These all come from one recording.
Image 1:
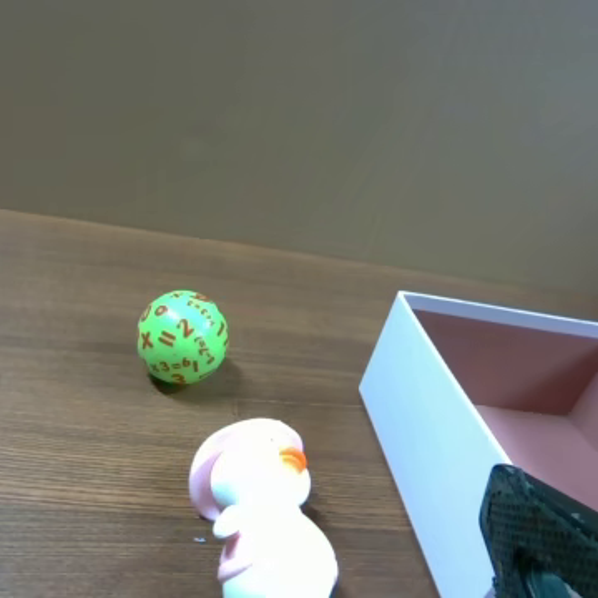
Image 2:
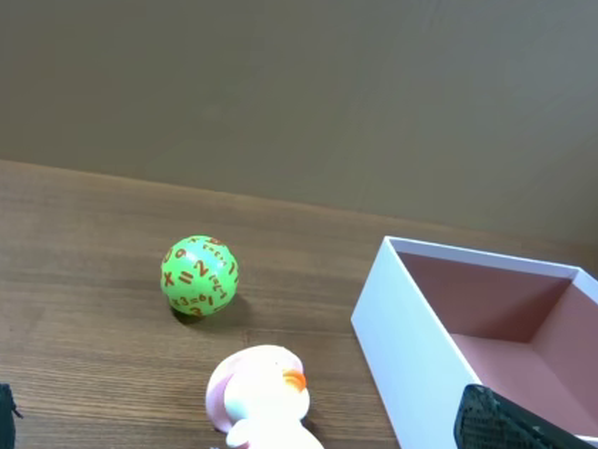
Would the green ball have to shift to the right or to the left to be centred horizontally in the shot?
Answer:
right
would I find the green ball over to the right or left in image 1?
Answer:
left
